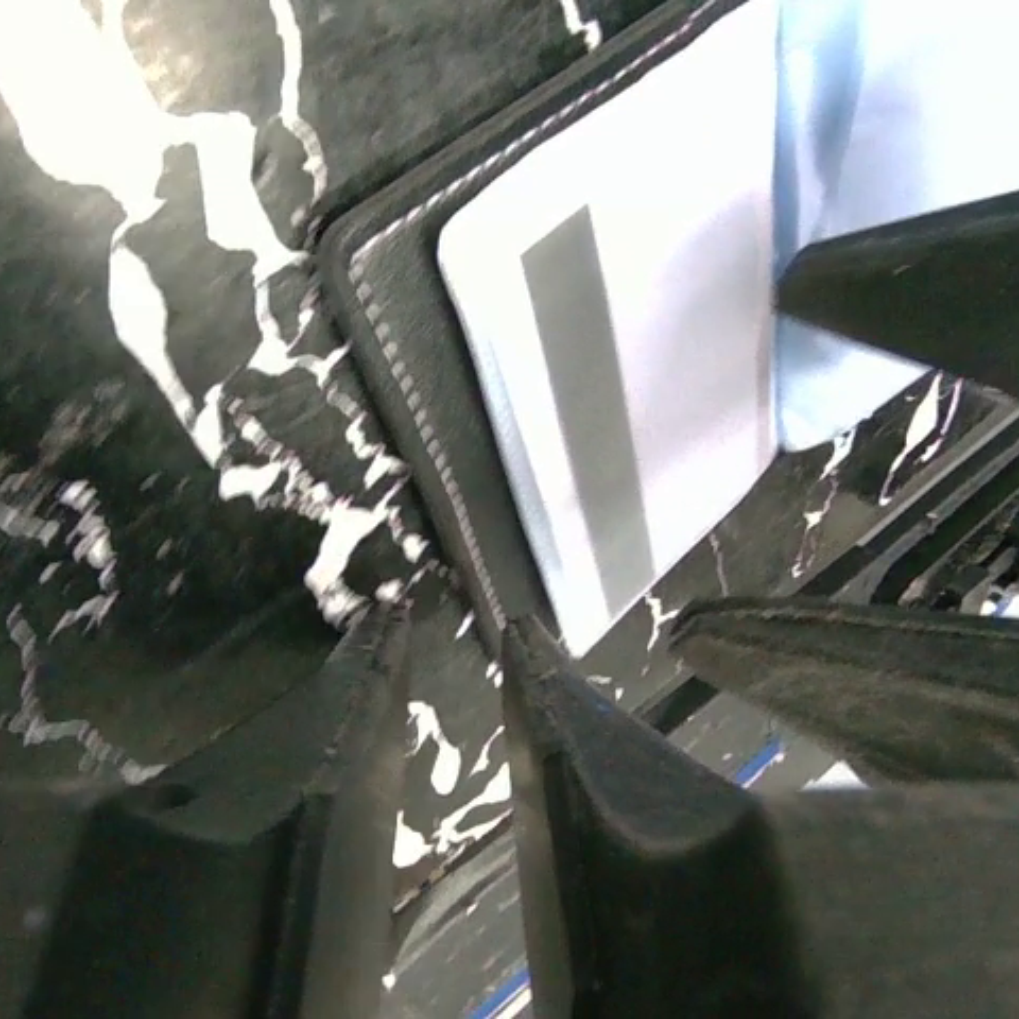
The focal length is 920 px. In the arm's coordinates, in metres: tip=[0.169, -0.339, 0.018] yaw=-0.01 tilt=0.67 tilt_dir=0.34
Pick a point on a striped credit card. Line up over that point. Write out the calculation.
Striped credit card: pixel (603, 253)
Where the gripper would land: (426, 604)
Gap right in the picture ≈ 0.026 m
Gap up in the picture ≈ 0.056 m
Picture right, in the arm's axes = (cos(yaw), sin(yaw)) = (cos(-0.01), sin(-0.01)) = (1.000, -0.010)
Picture up, in the arm's axes = (-sin(yaw), cos(yaw)) = (0.010, 1.000)
Move = gap right × picture right + gap up × picture up = 0.026 × (1.000, -0.010) + 0.056 × (0.010, 1.000) = (0.027, 0.056) m
New position = tip + move = (0.169, -0.339) + (0.027, 0.056) = (0.196, -0.283) m
Length of the move = √(0.027² + 0.056²) = 0.062 m
Already lined up (within 0.02 m)? 0.062 ≥ 0.02, so no
